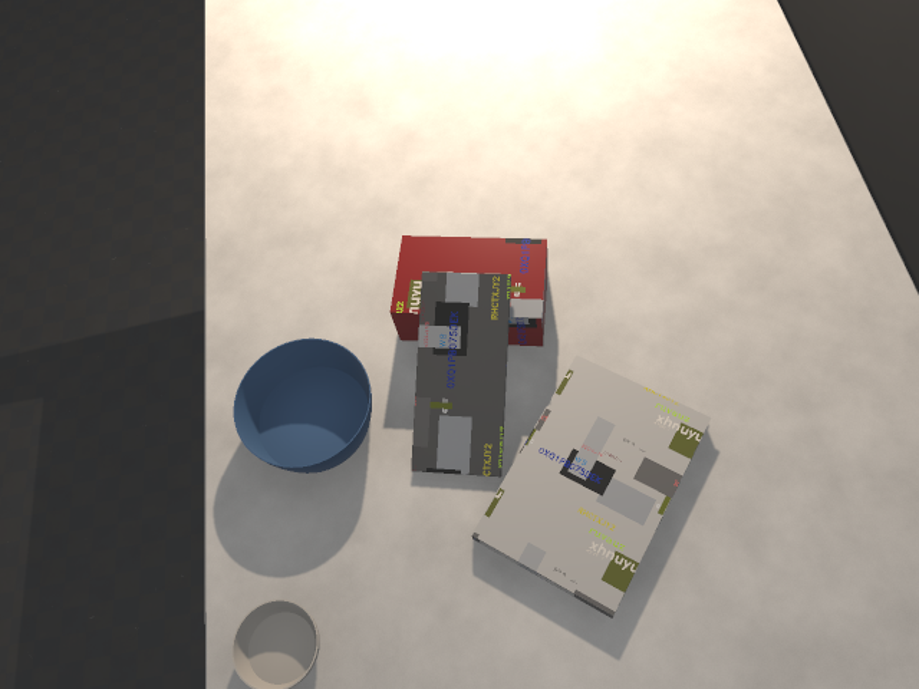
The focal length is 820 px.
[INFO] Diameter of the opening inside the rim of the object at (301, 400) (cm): 11.7
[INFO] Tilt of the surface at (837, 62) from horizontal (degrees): 90
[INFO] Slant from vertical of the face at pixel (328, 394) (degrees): 90
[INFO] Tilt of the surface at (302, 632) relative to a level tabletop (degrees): 1
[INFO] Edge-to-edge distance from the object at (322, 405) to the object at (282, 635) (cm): 10.2
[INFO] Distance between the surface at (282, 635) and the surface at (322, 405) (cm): 19.7
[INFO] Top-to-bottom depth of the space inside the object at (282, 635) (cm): 1.8
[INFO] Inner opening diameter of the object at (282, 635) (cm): 6.5
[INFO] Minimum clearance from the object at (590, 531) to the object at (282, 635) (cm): 13.8
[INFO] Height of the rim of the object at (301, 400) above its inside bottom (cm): 3.9
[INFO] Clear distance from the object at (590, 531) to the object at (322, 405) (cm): 12.2
